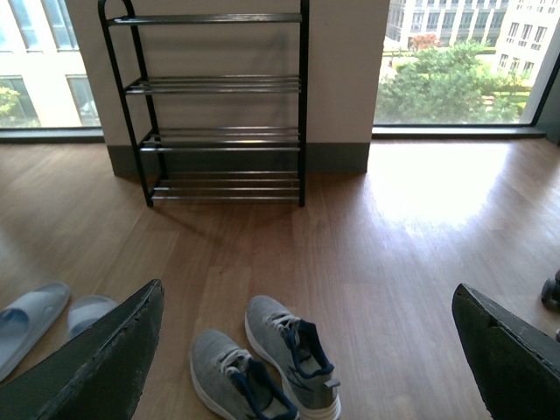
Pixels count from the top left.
Work out whether the spot at pixel 71,383 or the spot at pixel 514,174 is the more distant one. Answer: the spot at pixel 514,174
Work out whether the spot at pixel 108,221 or the spot at pixel 467,189 is the more distant one. Answer: the spot at pixel 467,189
Give an estimate of the distance between the spot at pixel 514,174 and the spot at pixel 400,214. A rough figure will do. Don't use digits. Answer: five hundred sixty-two millimetres
Distance of the spot at pixel 52,202 from the lens? A rough figure will do. Don't use digits. Answer: one thousand one hundred seven millimetres
How far from the camera would you say the spot at pixel 255,196 is? A rough figure will do. Don't use digits. Answer: one thousand one hundred fifty-one millimetres
I want to know how far the spot at pixel 400,214 is from the camera. A rough figure will do. Don't use digits. Answer: one thousand fifty-five millimetres
What is the distance between the spot at pixel 255,196 and the spot at pixel 52,202, measured point to point? A rough figure will do. Don't use digits. Answer: six hundred fifty-three millimetres
